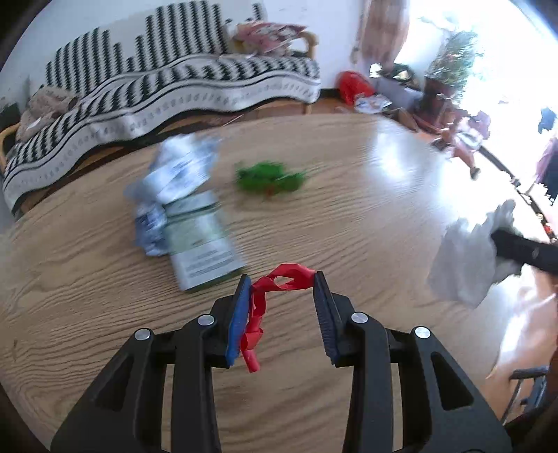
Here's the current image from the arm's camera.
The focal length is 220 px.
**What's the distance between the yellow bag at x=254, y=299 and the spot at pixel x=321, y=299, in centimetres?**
not in frame

**Locate a crumpled blue-white bag and estimate the distance from the camera (centimetres).**
x=181, y=170, 18.6 cm

**What depth does the camera see the round wooden table at x=348, y=216 at, in centimetres?**
23.2

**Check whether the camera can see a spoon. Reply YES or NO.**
NO

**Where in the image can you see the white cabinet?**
no white cabinet in this image

